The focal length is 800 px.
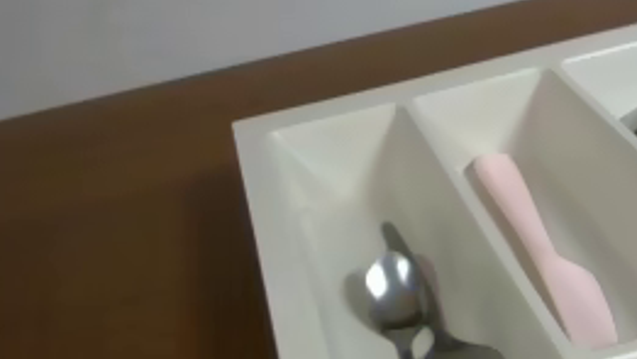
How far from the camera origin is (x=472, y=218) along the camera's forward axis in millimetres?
343

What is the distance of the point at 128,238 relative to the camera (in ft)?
1.48

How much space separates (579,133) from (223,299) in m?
0.20

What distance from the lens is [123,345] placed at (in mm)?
374

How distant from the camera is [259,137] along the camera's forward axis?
1.376 feet

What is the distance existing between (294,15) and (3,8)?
21.5cm

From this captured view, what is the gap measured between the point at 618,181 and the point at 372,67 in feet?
0.82

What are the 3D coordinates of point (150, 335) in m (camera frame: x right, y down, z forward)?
(-0.080, 0.074, 0.375)

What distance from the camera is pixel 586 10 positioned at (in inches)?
23.46

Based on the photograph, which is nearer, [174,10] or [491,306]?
[491,306]

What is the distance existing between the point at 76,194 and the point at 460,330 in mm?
272

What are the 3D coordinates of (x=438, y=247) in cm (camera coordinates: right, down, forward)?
(5.7, 3.3, 37.8)

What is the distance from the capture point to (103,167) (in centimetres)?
52.6

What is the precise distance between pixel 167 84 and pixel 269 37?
0.09 meters

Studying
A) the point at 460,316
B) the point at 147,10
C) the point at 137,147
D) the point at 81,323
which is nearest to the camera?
the point at 460,316

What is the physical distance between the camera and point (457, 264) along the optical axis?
357 mm

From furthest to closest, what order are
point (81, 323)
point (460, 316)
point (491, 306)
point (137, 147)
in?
point (137, 147), point (81, 323), point (460, 316), point (491, 306)

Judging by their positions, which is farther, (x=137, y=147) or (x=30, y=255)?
(x=137, y=147)

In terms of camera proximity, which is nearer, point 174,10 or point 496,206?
point 496,206

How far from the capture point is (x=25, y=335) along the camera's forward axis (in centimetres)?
39.2

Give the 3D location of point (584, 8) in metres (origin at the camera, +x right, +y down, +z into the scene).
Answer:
(0.202, -0.130, 0.601)

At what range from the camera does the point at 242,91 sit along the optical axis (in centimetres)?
58.4

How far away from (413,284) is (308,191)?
0.351 feet
